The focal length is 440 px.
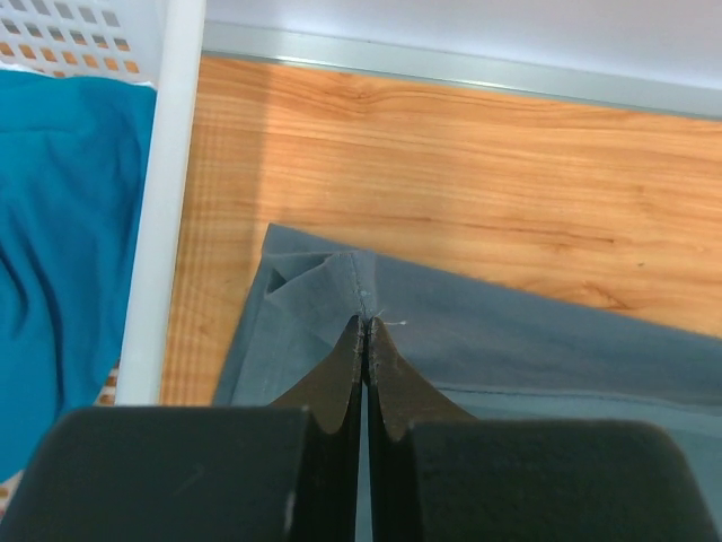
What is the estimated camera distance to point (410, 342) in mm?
248

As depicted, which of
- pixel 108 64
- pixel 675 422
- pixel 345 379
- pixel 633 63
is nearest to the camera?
pixel 345 379

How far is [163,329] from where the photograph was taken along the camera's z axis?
14.9 cm

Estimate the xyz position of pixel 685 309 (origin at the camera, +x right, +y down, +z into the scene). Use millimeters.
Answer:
(209, 23, 287)

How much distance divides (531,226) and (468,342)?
0.090 m

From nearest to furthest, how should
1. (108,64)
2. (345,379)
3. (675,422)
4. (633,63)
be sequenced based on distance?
(345,379) < (108,64) < (675,422) < (633,63)

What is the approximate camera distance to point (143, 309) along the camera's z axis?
0.148m

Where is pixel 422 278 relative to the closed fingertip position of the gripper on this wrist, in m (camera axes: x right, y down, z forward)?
(0.033, -0.018, 0.114)

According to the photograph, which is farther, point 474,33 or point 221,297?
point 474,33

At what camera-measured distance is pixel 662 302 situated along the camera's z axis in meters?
0.286

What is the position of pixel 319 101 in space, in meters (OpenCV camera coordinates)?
(-0.031, -0.110, 0.280)

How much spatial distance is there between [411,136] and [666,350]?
0.209 meters

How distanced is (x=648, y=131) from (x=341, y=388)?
1.046 ft

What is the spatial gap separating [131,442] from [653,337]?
0.311 meters

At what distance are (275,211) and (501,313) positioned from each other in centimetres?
14.9

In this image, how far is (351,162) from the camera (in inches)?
10.88

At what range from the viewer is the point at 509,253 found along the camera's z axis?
27.9cm

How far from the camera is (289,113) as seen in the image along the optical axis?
0.907 feet

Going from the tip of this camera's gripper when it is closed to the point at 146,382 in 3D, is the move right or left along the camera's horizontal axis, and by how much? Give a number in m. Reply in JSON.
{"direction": "left", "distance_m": 0.073}

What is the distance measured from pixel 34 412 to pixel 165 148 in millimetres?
151

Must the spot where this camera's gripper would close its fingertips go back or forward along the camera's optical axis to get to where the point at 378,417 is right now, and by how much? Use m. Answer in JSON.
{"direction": "back", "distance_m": 0.073}

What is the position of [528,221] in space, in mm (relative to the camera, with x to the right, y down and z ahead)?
(103, -34, 284)

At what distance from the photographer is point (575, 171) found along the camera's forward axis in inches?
11.55

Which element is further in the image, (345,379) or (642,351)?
(642,351)

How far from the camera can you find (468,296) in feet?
0.866

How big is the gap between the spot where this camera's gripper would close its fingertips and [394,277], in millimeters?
113

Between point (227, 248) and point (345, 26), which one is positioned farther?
point (345, 26)
